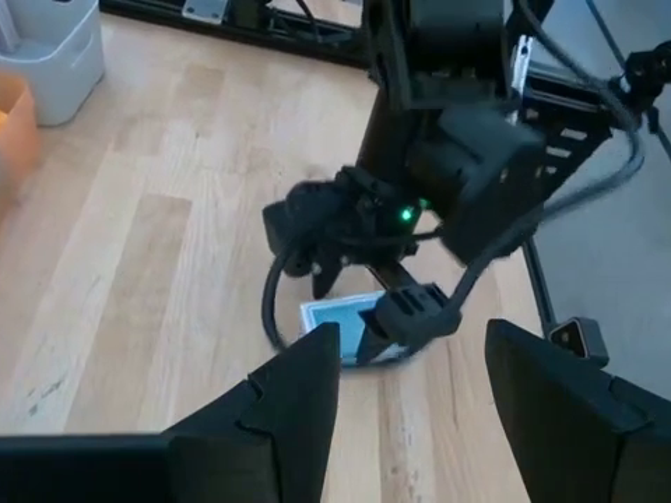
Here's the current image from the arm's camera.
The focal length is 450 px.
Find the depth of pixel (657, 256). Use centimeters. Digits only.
183.6
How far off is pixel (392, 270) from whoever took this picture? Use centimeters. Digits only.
32.3
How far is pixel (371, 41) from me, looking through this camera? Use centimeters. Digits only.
25.6
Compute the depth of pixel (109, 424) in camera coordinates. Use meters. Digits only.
0.340
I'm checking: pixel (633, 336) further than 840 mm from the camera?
yes
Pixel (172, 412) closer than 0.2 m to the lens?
no
